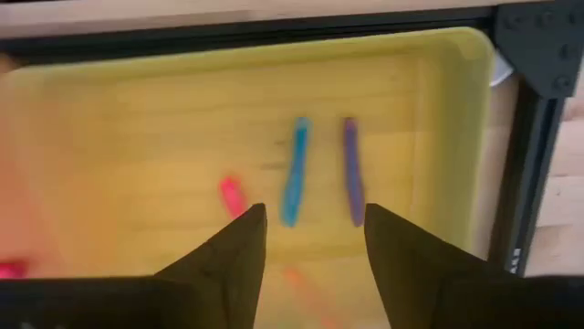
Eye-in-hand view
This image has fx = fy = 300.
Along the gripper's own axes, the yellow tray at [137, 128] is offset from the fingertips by 12.6 centimeters left, 0.4 centimeters up and 12.3 centimeters forward.
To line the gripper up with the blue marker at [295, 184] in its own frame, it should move 0.6 centimeters left and 4.0 centimeters down.
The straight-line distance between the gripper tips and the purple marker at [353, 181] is 13.8 centimeters.
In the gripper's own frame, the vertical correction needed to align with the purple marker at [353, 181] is 4.0 centimeters down.
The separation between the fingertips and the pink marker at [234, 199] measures 14.0 centimeters.
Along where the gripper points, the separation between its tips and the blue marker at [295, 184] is 11.9 centimeters.
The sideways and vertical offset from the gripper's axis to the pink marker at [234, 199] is 5.5 centimeters left and 5.3 centimeters down.
